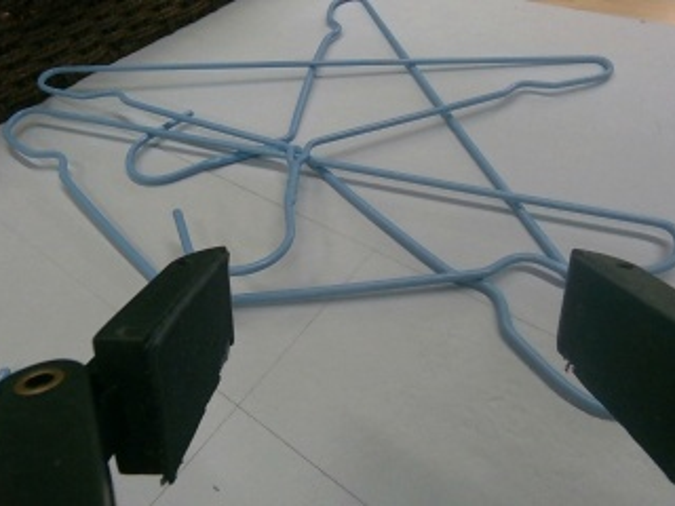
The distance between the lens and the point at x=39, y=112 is 0.331 metres.
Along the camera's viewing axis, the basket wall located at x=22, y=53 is 0.321 metres out.
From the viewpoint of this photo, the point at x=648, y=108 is 0.269 metres away.
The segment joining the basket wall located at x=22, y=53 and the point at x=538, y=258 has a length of 0.358 metres.
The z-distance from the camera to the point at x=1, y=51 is 0.312 metres.
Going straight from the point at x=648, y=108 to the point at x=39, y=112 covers 0.405 metres.
